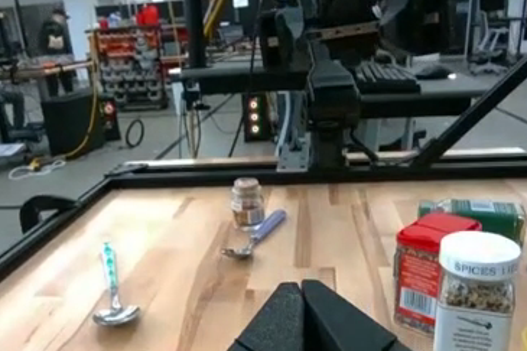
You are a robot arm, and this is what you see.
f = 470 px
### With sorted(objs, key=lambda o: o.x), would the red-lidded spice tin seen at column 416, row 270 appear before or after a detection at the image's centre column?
after

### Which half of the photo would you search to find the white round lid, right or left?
right

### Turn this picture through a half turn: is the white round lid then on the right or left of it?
left

